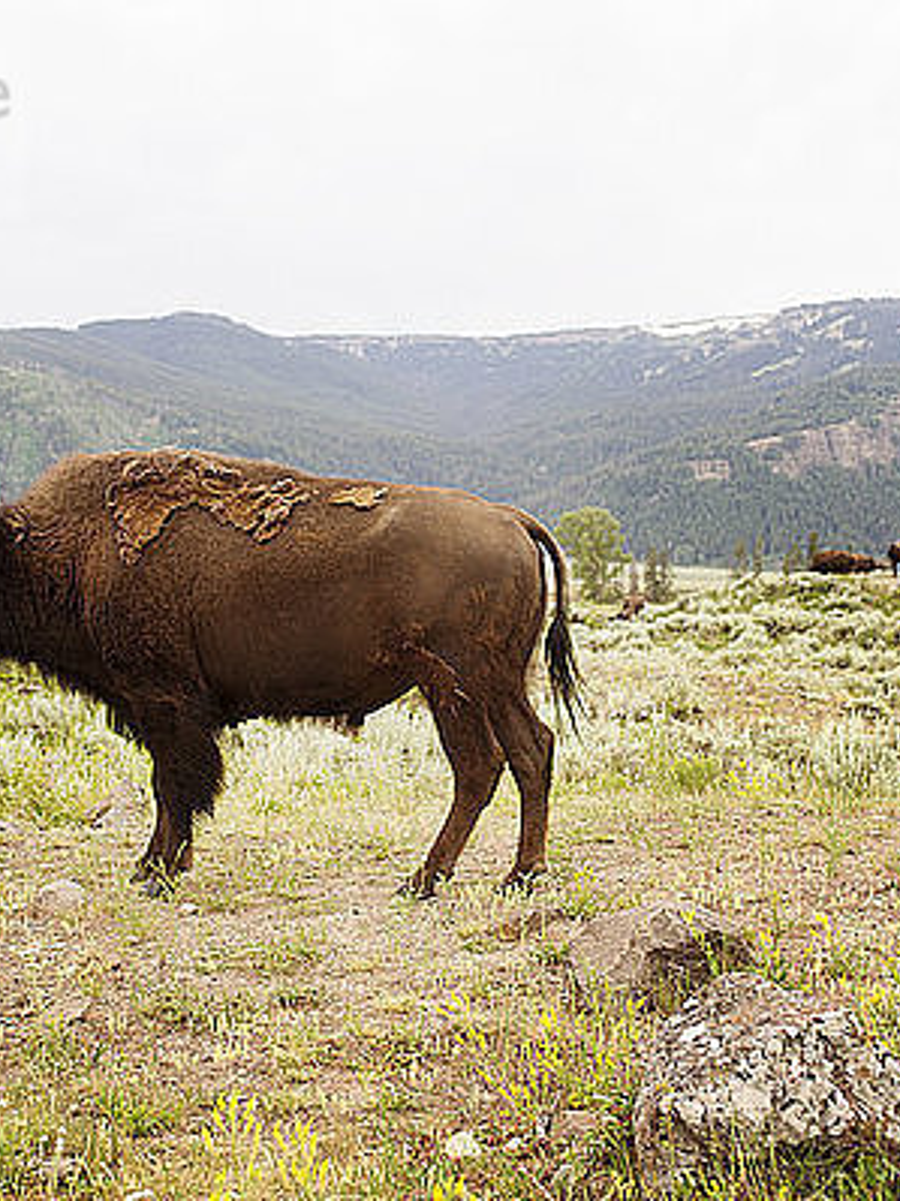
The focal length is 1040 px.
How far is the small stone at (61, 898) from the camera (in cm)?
654.3
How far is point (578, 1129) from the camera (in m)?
3.557
